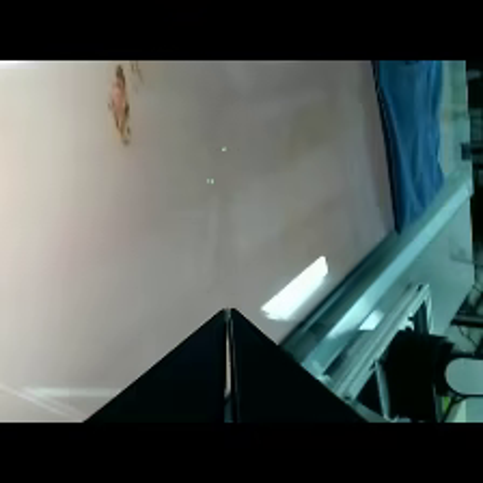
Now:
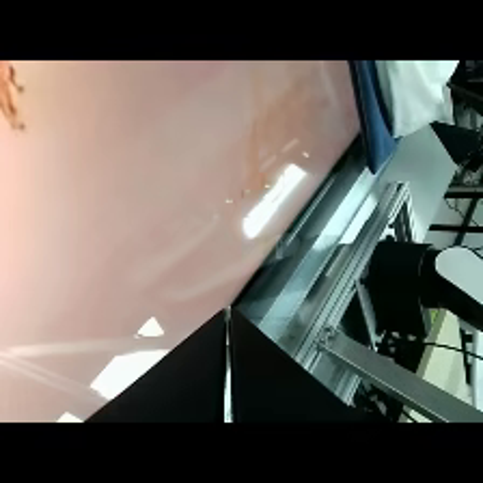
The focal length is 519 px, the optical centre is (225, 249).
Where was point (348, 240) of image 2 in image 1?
[368, 327]
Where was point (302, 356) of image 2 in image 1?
hidden
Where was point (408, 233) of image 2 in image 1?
[426, 330]
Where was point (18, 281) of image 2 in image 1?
[117, 284]
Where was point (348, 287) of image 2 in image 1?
[367, 366]
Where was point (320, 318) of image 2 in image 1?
[340, 388]
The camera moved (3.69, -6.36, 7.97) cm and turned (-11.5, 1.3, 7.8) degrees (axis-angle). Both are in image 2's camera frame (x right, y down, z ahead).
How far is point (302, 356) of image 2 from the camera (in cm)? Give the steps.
Same point in image 1: hidden, so can't triangulate
Depth ≈ 63.6 cm
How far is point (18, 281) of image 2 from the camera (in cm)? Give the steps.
Same point in image 1: (117, 284)
Lens distortion: small
Without the rotation = (117, 284) rotated by (11.5, -1.3, -7.8) degrees = (103, 195)
Disparity in y = 195 − 281 = -86 px
Pixels from centre = 195 − 249 = -54 px
Depth = (focal length × move down − pixels from centre × move ahead) / disparity = (519 × (-6.36) − (-54) × 7.97) / (-86) = (-3300.84 − (-430.38)) / (-86) = -2870.46 / (-86) = 33.4 cm
